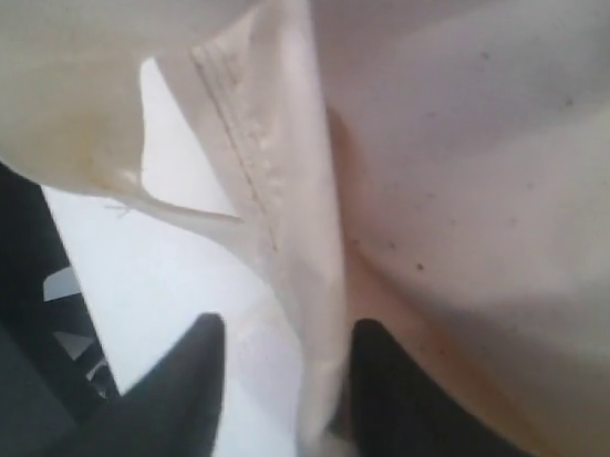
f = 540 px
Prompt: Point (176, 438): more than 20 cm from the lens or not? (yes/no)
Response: No

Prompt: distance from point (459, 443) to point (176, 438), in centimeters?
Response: 3.8 cm

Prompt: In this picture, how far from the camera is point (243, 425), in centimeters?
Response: 21.9 cm

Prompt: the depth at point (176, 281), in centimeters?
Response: 21.1 cm

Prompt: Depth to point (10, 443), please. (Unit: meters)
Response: 0.284 m

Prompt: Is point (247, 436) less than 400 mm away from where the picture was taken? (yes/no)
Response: Yes

